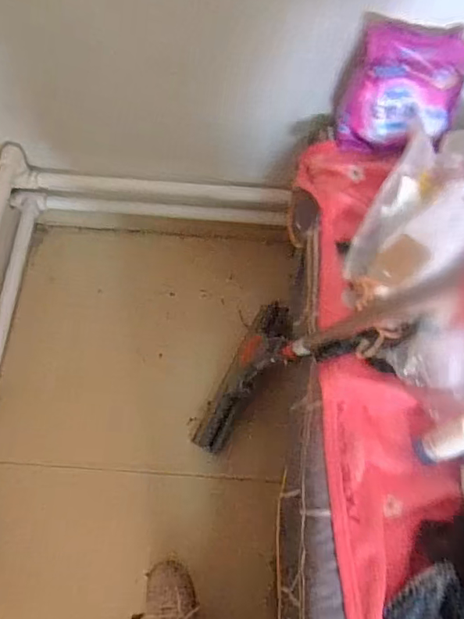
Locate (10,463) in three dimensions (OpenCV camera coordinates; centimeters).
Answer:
(-54.4, 37.7, 121.1)

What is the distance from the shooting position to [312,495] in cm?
72.7

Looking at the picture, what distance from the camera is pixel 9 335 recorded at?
1243mm

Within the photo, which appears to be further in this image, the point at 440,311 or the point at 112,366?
the point at 112,366

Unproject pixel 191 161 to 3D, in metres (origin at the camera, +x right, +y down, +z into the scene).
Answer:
(-0.094, -0.346, 1.167)

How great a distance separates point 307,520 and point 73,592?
644 mm

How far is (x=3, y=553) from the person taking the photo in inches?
43.68

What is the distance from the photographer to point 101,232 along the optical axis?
49.96 inches

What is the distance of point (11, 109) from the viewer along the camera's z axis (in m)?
1.037

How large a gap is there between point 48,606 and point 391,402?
2.806 feet

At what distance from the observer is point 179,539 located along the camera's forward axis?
111.6 centimetres

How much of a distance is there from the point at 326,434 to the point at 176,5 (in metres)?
0.831

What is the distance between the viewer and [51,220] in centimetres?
122.9

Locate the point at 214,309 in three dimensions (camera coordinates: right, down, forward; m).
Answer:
(-0.046, -0.001, 1.297)

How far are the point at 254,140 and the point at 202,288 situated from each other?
39.8 cm

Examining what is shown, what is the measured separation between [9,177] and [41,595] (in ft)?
2.959

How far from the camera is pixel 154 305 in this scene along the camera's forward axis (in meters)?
1.305

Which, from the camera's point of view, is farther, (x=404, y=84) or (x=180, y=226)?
(x=180, y=226)

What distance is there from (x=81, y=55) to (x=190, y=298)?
1.962ft

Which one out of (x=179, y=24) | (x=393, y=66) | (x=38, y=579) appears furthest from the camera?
(x=38, y=579)

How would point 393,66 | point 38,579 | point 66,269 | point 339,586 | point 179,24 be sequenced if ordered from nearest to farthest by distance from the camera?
point 339,586, point 393,66, point 179,24, point 38,579, point 66,269

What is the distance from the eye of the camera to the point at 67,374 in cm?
128.2
